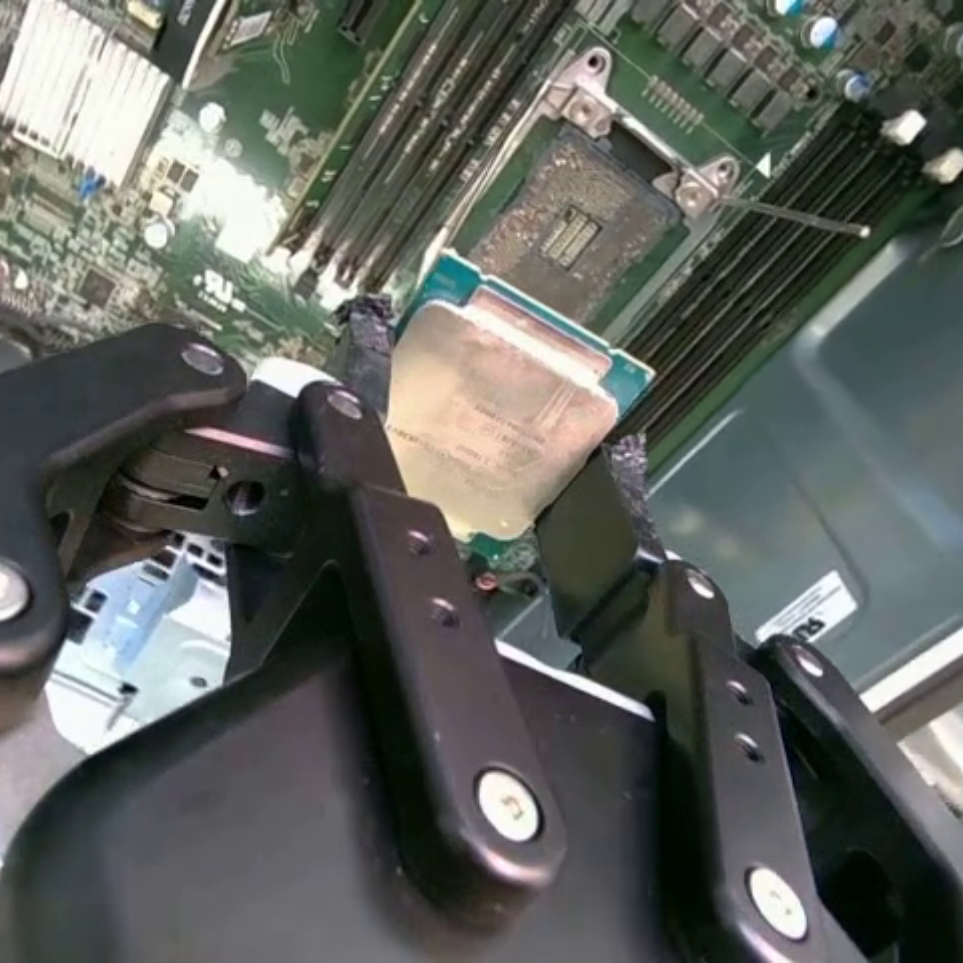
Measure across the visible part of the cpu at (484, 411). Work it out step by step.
Actual size ~ 4.2 cm
Endpoints: (391, 355), (580, 468)
Apparent size = sqrt((580 - 391)**2 + (468 - 355)**2) = 220 px
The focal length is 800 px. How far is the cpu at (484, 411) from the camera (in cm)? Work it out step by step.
Distance = focal length * actual size / apparent size = 800 * 4.2 / 220 = 15.3 cm
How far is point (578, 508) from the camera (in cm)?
14.8
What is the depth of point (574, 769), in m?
0.08
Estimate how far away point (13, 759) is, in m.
0.06
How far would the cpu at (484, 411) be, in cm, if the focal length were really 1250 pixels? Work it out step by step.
Distance = focal length * actual size / apparent size = 1250 * 4.2 / 220 = 23.9 cm
